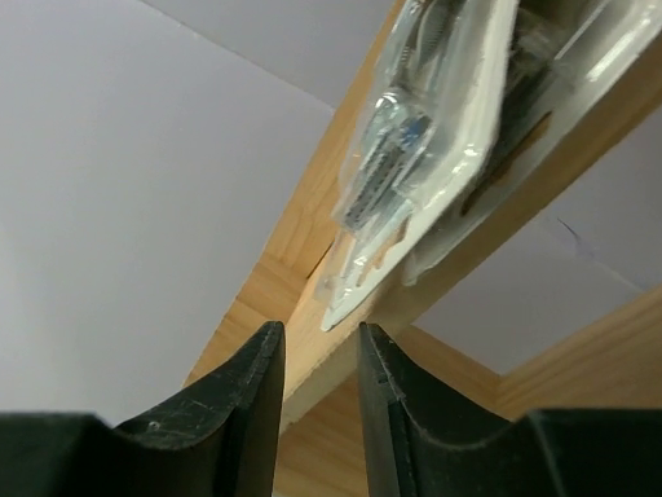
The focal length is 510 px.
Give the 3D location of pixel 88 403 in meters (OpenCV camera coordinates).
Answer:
(-0.270, 0.172, 0.555)

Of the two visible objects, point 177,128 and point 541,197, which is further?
point 177,128

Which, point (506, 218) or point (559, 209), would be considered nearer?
point (506, 218)

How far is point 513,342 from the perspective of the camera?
0.65m

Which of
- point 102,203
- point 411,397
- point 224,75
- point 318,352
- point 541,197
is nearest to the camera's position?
point 411,397

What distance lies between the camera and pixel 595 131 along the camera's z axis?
111 millimetres

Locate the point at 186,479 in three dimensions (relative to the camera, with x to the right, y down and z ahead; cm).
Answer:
(-1.5, 2.4, 5.1)

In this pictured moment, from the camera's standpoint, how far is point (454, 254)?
0.14 meters

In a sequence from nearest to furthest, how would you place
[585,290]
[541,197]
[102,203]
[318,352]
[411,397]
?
1. [411,397]
2. [541,197]
3. [318,352]
4. [102,203]
5. [585,290]

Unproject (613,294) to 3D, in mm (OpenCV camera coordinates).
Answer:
(380, 62, 686)

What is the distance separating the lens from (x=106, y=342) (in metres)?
0.57

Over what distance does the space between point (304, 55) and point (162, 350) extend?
0.38 m

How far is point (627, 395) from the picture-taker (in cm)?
34.3

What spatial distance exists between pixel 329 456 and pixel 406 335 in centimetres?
14.5

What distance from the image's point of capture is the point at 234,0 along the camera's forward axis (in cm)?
55.2

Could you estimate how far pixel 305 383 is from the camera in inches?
9.36

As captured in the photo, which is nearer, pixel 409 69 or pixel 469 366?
pixel 409 69

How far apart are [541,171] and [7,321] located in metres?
0.61

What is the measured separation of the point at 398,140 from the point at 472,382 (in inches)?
15.94

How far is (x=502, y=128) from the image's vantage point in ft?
0.43

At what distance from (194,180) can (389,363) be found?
0.55 metres

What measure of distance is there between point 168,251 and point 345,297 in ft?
1.56

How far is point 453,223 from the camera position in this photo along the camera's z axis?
5.59 inches
